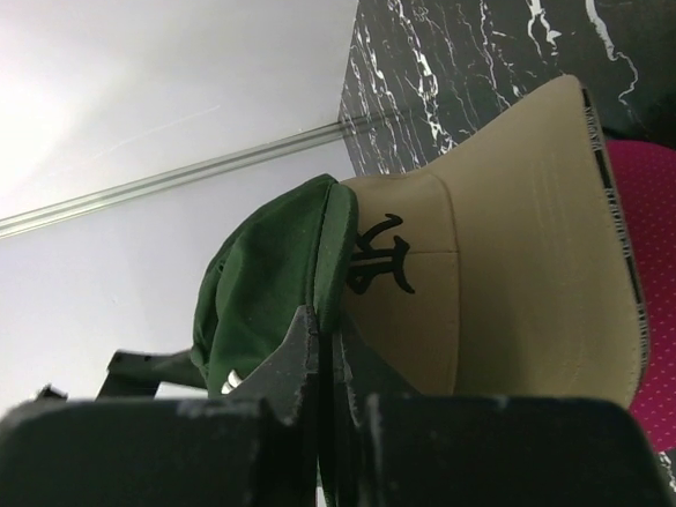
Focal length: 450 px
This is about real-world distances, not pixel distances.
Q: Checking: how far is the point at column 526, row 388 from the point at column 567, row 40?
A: 21.3 cm
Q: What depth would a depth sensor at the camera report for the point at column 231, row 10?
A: 57.2 cm
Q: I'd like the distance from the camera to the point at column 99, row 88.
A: 63.1 cm
